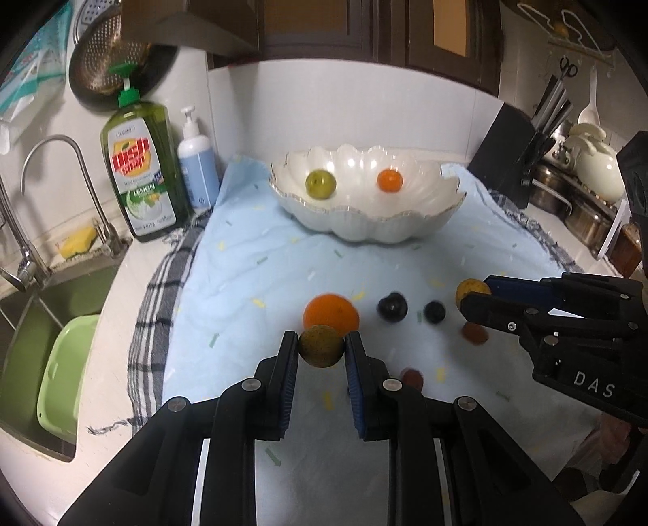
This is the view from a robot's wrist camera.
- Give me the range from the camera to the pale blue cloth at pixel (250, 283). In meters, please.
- ~0.254 meters
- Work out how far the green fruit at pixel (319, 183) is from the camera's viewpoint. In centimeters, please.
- ~36.1 centimeters
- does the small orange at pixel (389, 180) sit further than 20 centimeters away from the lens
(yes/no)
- yes
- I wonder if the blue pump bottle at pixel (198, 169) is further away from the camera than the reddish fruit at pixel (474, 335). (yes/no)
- yes
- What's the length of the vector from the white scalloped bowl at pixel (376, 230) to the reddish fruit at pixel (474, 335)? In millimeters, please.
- ~148 millimeters
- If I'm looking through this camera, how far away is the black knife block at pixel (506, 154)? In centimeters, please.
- ~37.4 centimeters
